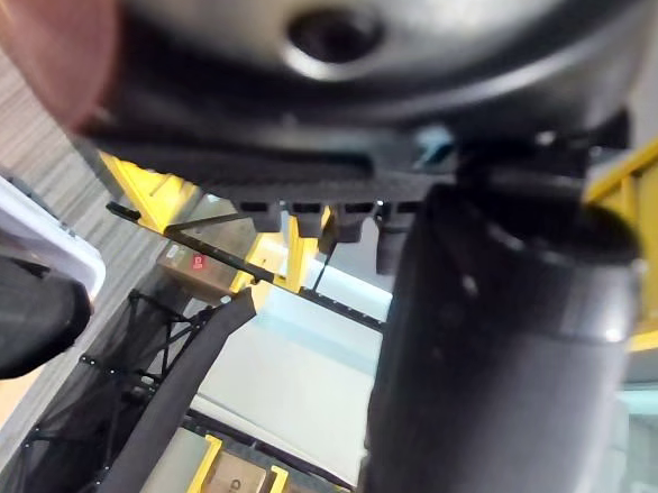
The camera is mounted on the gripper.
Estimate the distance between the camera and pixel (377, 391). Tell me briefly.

From the lens, pixel (377, 391) is about 6.4 centimeters away.

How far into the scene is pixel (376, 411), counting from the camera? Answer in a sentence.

Relative to the camera, pixel (376, 411) sits at a depth of 6.4 centimeters.

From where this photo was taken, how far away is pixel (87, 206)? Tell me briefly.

The distance between the lens and pixel (87, 206) is 119.7 centimeters.

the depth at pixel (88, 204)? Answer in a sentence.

The estimated depth of pixel (88, 204) from the camera is 120.1 centimeters.

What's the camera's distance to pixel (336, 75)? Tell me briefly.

The scene depth at pixel (336, 75) is 4.3 centimeters.

